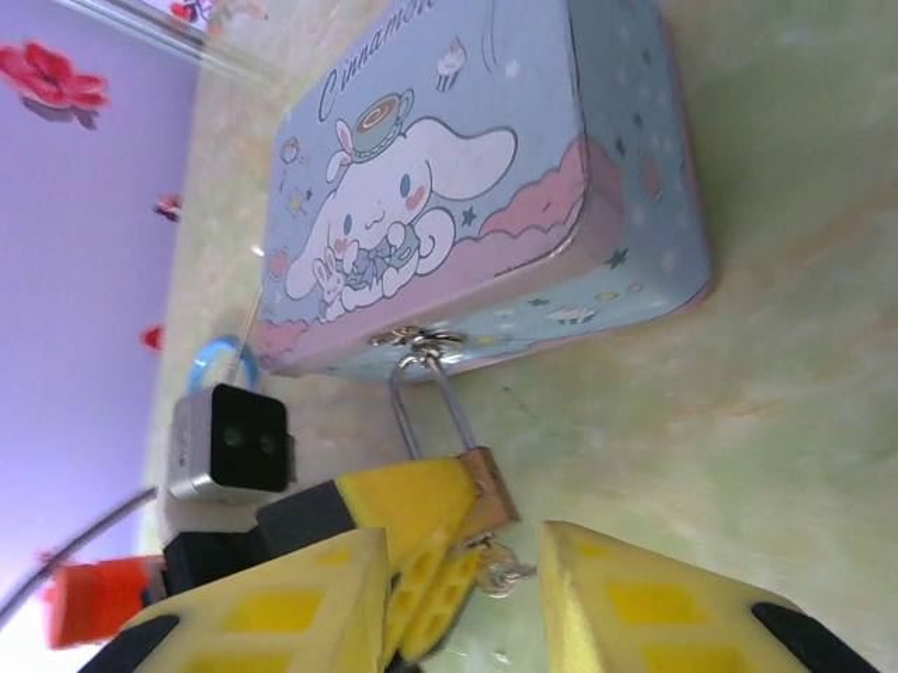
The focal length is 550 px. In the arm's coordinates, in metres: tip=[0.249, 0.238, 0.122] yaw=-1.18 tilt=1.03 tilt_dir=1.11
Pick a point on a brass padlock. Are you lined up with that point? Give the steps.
Brass padlock: pixel (494, 511)
Where the gripper would land if lowered vertically: (733, 517)
Gap right in the picture ≈ -0.049 m
Gap up in the picture ≈ 0.004 m
Picture right, in the arm's axes = (cos(yaw), sin(yaw)) = (cos(-1.18), sin(-1.18)) = (0.381, -0.925)
Picture up, in the arm's axes = (-sin(yaw), cos(yaw)) = (0.925, 0.381)
Move = gap right × picture right + gap up × picture up = -0.049 × (0.381, -0.925) + 0.004 × (0.925, 0.381) = (-0.015, 0.047) m
Goal = tip + move = (0.249, 0.238) + (-0.015, 0.047) = (0.234, 0.285) m
Length of the move = √((-0.015)² + 0.047²) = 0.049 m
Lined up (within 0.02 m)? 0.049 ≥ 0.02, so no
